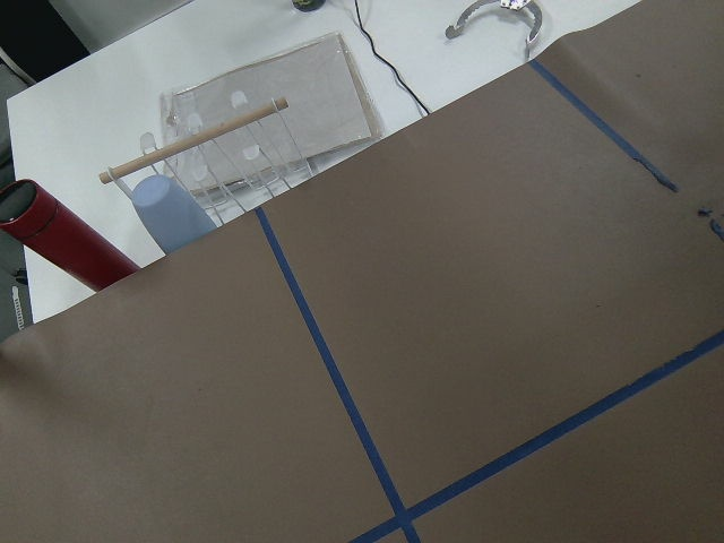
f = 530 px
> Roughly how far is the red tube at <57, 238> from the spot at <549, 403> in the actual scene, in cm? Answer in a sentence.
The Euclidean distance from the red tube at <57, 238> to the spot at <549, 403> measures 58.2 cm.
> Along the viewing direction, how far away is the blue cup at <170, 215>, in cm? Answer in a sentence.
As far as I can tell, the blue cup at <170, 215> is 64.8 cm from the camera.
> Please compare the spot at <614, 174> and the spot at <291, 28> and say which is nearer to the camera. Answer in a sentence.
Of the spot at <614, 174> and the spot at <291, 28>, the one in front from the camera's view is the spot at <614, 174>.
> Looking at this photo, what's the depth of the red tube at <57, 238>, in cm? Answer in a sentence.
The estimated depth of the red tube at <57, 238> from the camera is 63.2 cm.
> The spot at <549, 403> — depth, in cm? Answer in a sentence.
Relative to the camera, the spot at <549, 403> sits at a depth of 48.0 cm.
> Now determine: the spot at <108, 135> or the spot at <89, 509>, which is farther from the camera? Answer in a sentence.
Given the spot at <108, 135> and the spot at <89, 509>, the farther one from the lens is the spot at <108, 135>.
